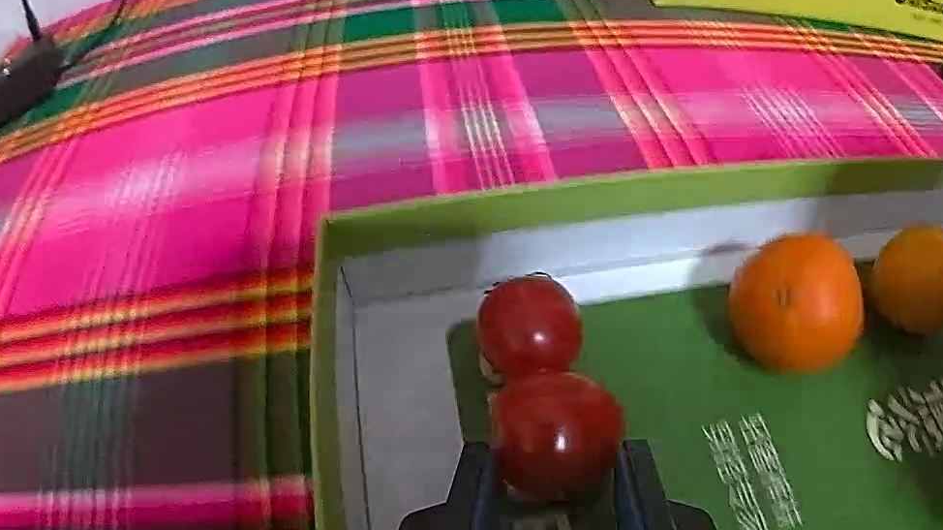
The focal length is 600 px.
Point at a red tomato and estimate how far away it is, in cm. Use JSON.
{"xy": [556, 431], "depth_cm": 11.8}
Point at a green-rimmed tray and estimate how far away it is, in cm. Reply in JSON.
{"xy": [873, 479], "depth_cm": 14.0}
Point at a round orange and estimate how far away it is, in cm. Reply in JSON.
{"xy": [793, 304], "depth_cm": 14.6}
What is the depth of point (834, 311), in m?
0.144
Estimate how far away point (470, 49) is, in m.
0.255
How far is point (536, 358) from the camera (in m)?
0.136
